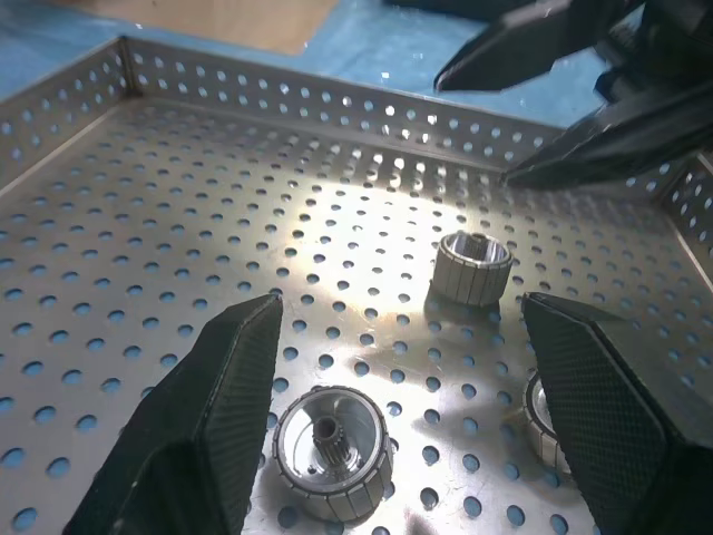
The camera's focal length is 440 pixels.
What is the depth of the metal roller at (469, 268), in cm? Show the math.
Actual size ~ 3.4 cm
Opposite edges: (435, 261), (509, 276)
Size in the image = sqrt((509 - 435)**2 + (276 - 261)**2) = 76 px
Depth = focal length * actual size / size in the image = 440 * 3.4 / 76 = 19.7 cm
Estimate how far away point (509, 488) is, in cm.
15.3
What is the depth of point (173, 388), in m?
0.068
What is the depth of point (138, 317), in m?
0.185
